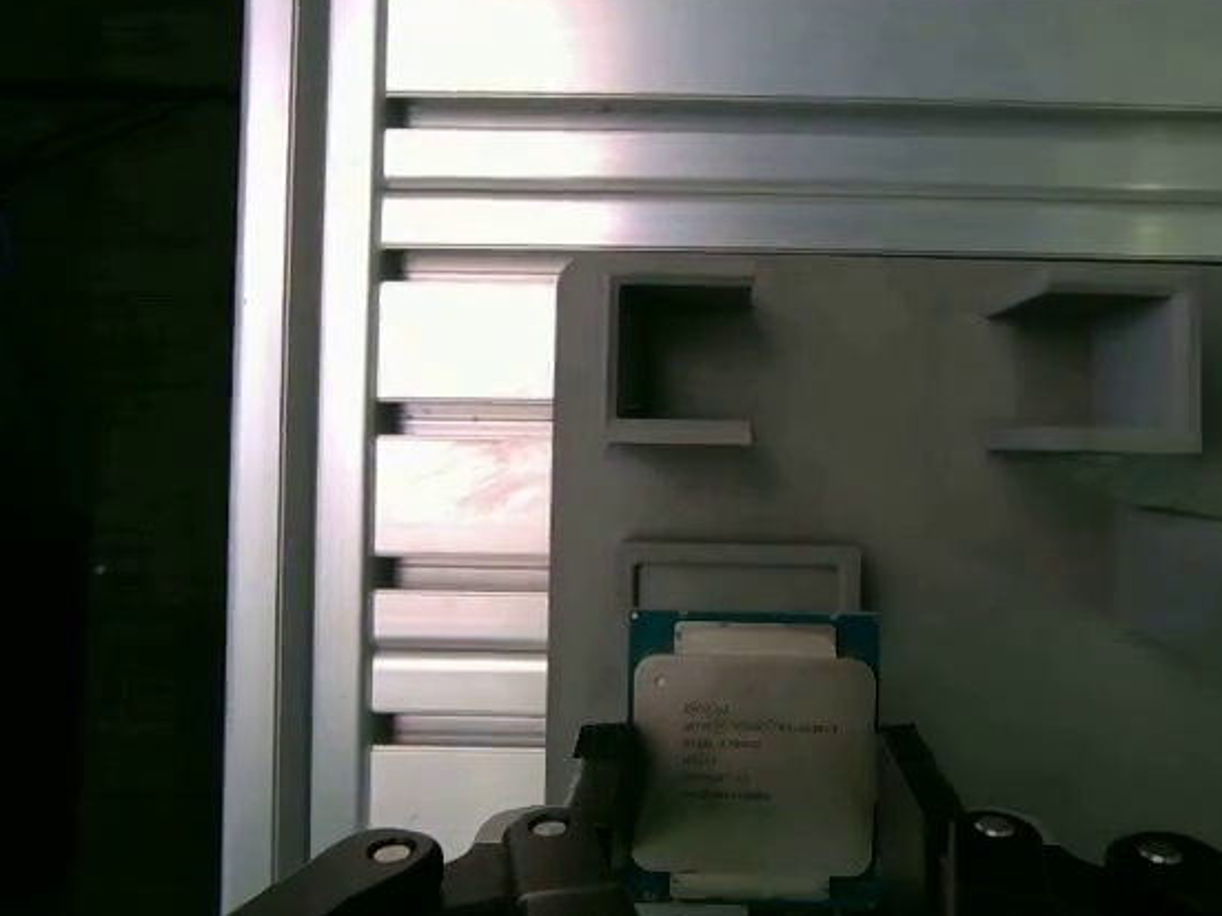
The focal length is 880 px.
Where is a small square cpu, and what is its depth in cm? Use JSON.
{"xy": [752, 706], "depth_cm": 15.2}
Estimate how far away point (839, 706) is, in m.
0.152
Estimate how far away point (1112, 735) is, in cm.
21.9
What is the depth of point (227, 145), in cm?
106.6
